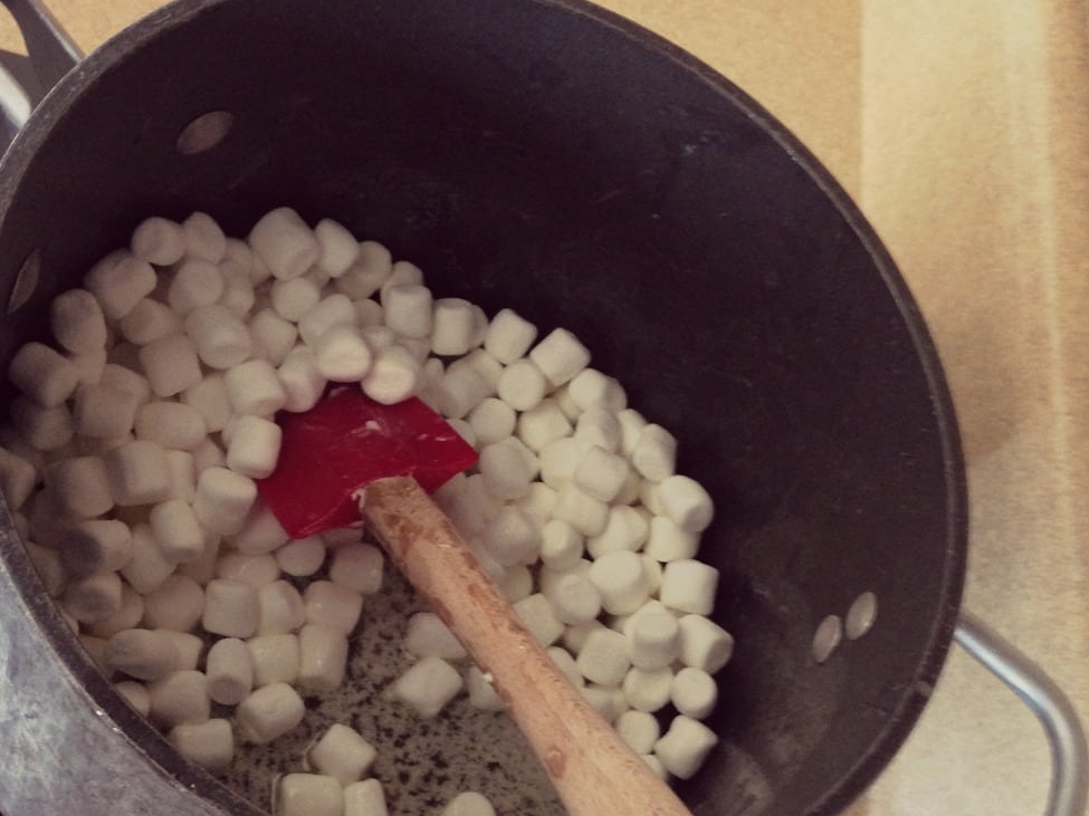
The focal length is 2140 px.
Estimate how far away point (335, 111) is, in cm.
51.0
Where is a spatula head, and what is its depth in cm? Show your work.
Location: (356, 457)
Opposite edges: (258, 489), (451, 426)
Size in pixels = √((451 - 258)² + (489 - 426)²) = 203 px
True size ≈ 4.8 cm
Distance from the camera = focal length · true size / size in pixels = 2140 · 4.8 / 203 = 50.6 cm
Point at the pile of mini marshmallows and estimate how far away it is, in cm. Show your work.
Location: (283, 605)
Opposite edges: (20, 348), (712, 707)
Size in pixels = √((712 - 20)² + (707 - 348)²) = 780 px
True size ≈ 18.7 cm
Distance from the camera = focal length · true size / size in pixels = 2140 · 18.7 / 780 = 51.3 cm
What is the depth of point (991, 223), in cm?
55.9
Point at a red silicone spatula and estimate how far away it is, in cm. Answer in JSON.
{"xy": [617, 804], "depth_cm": 38.9}
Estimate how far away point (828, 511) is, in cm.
49.7
